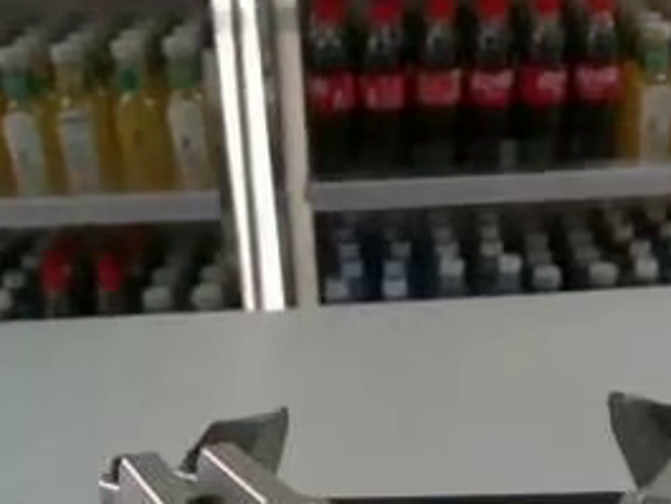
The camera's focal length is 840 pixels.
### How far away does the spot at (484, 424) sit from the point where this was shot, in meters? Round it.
Around 0.47 meters.

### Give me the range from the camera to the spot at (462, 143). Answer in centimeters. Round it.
About 99 centimeters.

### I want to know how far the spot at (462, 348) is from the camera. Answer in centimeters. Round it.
Maybe 54 centimeters.

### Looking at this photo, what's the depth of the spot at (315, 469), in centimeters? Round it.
46 centimeters or so.

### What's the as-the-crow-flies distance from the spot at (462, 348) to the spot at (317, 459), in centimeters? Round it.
Best guess: 13 centimeters.

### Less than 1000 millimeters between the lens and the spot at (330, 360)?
Yes

